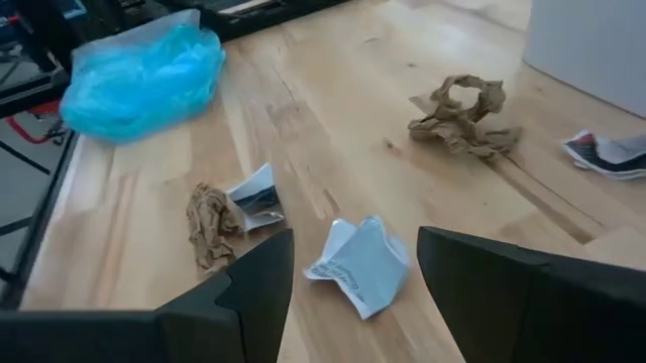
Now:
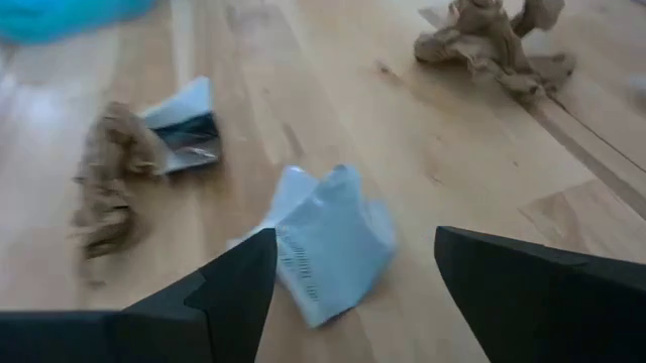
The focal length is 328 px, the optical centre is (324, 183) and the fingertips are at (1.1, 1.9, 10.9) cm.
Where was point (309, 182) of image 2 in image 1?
[351, 227]
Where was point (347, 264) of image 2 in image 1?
[381, 278]
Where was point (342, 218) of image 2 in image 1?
[374, 250]
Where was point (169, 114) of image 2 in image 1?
[245, 190]
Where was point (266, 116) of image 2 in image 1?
[311, 185]
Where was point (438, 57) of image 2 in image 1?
[426, 137]
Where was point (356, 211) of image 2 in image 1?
[384, 244]
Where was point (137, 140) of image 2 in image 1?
[228, 209]
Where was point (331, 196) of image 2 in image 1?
[366, 236]
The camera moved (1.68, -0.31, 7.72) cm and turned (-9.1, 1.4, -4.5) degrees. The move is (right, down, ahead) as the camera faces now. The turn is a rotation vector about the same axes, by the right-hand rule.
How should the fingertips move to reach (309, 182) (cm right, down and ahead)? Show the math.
Match in image 1: (351, 227)
Lens distortion: small
With the camera's turn undone = (351, 227) rotated by (9.1, -1.4, 4.5) degrees = (341, 176)
Parallax in x = 341 − 309 = 32 px
Pixels from centre = 341 − 324 = 17 px
Depth = (focal length × move right − pixels from centre × move ahead) / parallax = (328 × 1.68 − 17 × 7.72) / 32 = (551.04 − 131.24) / 32 = 419.8 / 32 = 13.1 cm
Right of the camera = (x − centre x) × depth / focal length = (309 − 324) × 13.1 / 328 = -0.6 cm
Down from the camera = (y − centre y) × depth / focal length = (182 − 183) × 13.1 / 328 = 0.0 cm
From the fingertips = (right, down, depth) − fingertips = (-0.6, 0.0, 13.1) − (1.1, 1.9, 10.9) = (-1.7, -1.9, 2.2) cm
Is that point where the fingertips would close? no
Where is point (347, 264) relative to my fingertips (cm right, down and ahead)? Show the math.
Match in image 1: (381, 278)
Lens distortion: small
With the camera's turn undone = (381, 278) rotated by (9.1, -1.4, 4.5) degrees = (366, 227)
Parallax in y = 227 − 264 = -37 px
Pixels from centre = 227 − 183 = 44 px
Depth = (focal length × move down − pixels from centre × move ahead) / parallax = (328 × (-0.31) − 44 × 7.72) / (-37) = (-101.68 − 339.68) / (-37) = -441.36 / (-37) = 11.9 cm
Right of the camera = (x − centre x) × depth / focal length = (347 − 324) × 11.9 / 328 = 0.8 cm
Down from the camera = (y − centre y) × depth / focal length = (264 − 183) × 11.9 / 328 = 2.9 cm
From the fingertips = (right, down, depth) − fingertips = (0.8, 2.9, 11.9) − (1.1, 1.9, 10.9) = (-0.3, 1.0, 1.0) cm
Is that point where the fingertips would close? maybe
